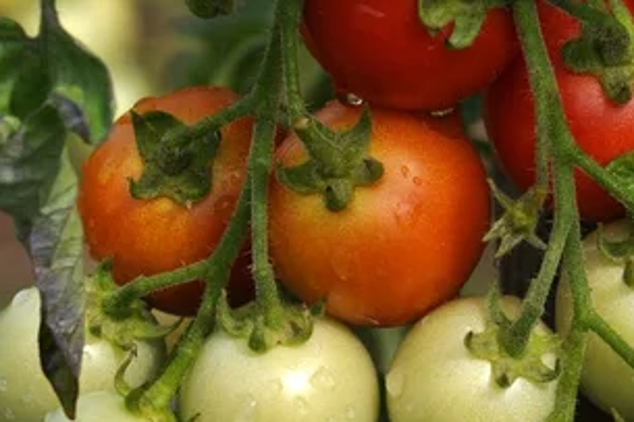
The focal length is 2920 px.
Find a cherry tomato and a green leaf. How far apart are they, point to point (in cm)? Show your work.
Cherry tomato: pixel (389, 11), depth ~ 45.0 cm
Green leaf: pixel (46, 235), depth ~ 42.1 cm
Difference across the image ~ 5.9 cm
Depth difference = 45.0 - 42.1 = 2.9 cm
Distance = sqrt(difference across the image**2 + depth difference**2) = sqrt(5.9**2 + 2.9**2) = 6.6 cm
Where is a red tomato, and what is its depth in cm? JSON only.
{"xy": [593, 104], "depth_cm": 46.3}
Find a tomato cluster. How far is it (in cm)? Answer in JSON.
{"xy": [452, 356], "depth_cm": 45.0}
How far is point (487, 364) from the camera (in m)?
0.447
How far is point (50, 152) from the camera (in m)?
0.416
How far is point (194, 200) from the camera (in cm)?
46.4
